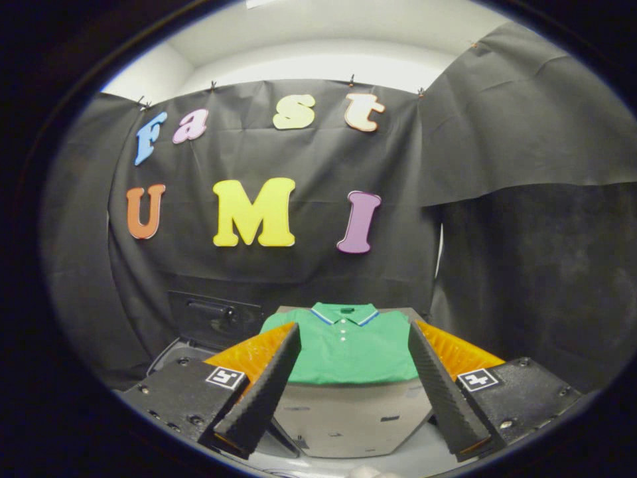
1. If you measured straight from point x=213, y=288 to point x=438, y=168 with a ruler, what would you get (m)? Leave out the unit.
1.116
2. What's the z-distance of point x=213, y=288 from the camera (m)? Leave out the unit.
0.878
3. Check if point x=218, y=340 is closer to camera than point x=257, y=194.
yep
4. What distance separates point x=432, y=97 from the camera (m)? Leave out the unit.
0.643
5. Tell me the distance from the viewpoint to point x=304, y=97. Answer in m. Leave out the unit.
0.838
